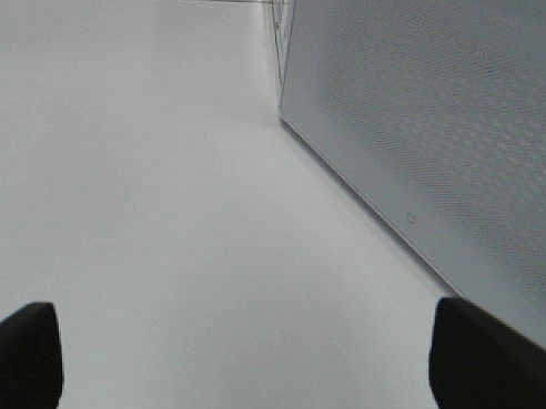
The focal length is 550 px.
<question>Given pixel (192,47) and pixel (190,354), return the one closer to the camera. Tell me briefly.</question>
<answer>That would be pixel (190,354).</answer>
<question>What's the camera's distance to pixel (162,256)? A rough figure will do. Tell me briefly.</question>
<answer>Somewhere near 41 cm.</answer>
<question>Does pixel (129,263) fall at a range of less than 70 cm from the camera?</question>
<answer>Yes.</answer>
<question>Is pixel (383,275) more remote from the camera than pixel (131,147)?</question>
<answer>No.</answer>
